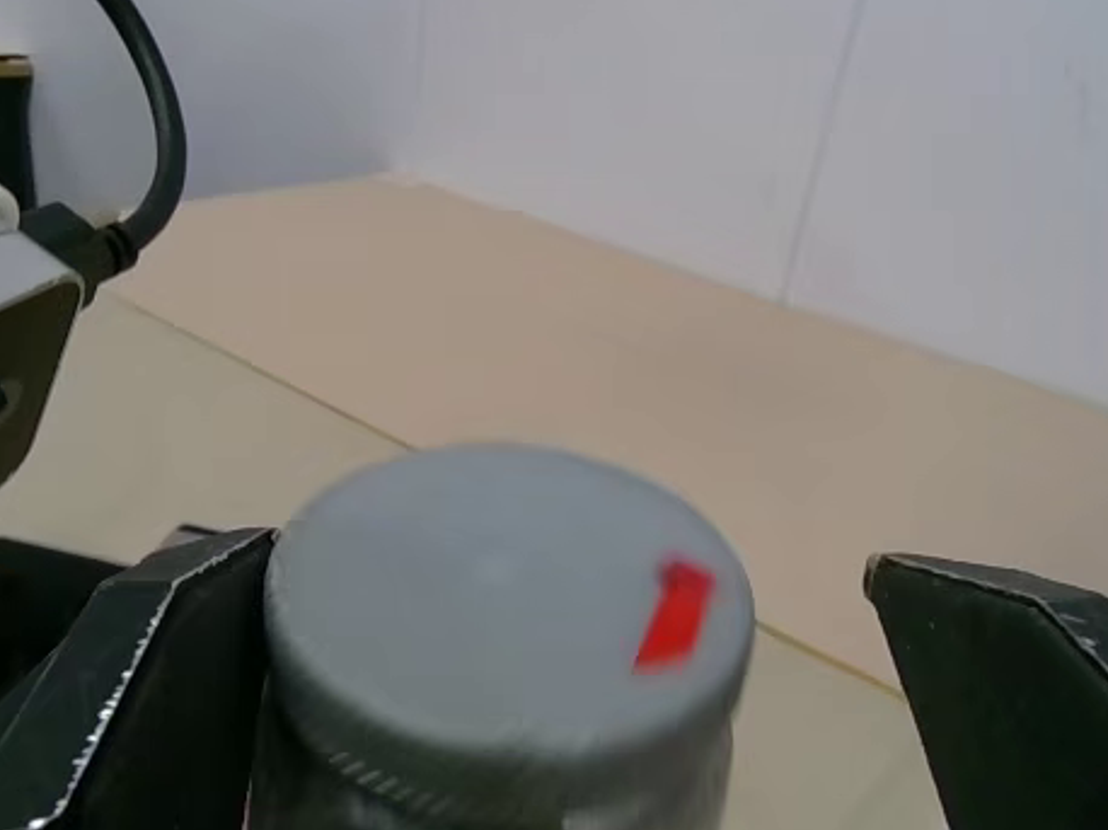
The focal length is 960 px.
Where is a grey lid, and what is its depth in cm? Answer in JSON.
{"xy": [465, 596], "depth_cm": 8.6}
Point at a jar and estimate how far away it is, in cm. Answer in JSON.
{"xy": [509, 627], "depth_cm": 8.3}
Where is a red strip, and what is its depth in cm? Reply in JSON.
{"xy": [676, 625], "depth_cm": 8.5}
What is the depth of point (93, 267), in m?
0.145
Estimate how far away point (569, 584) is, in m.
0.088
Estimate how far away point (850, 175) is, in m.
0.628
